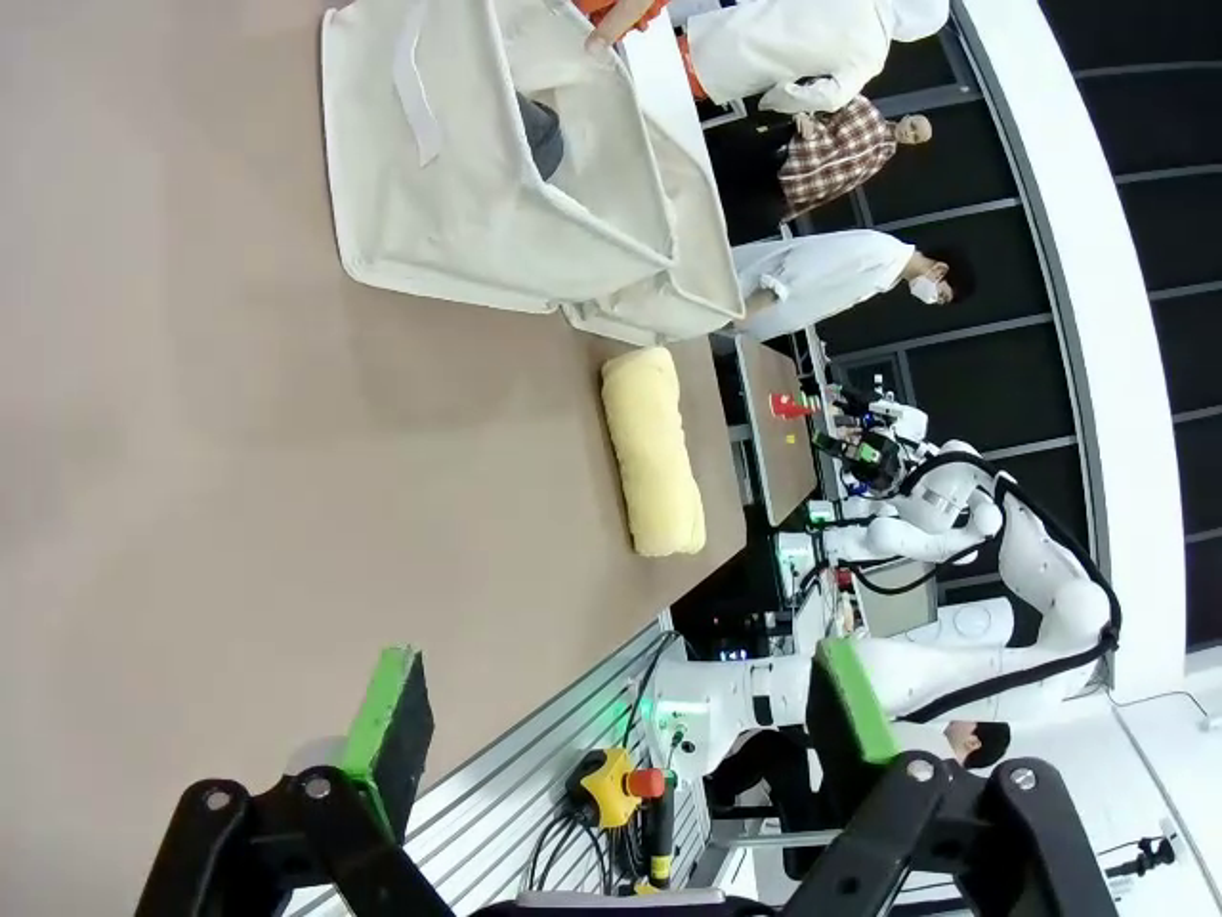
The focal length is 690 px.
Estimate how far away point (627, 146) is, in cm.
59.3
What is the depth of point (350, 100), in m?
0.378
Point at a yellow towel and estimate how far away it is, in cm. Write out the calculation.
Location: (653, 447)
Edges: (632, 350), (671, 555)
Span in the image = √((671 - 632)² + (555 - 350)²) = 209 px
Physical span ≈ 20.9 cm
Depth = focal length · physical span / span in the image = 690 · 20.9 / 209 = 69.0 cm
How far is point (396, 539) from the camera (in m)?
0.400
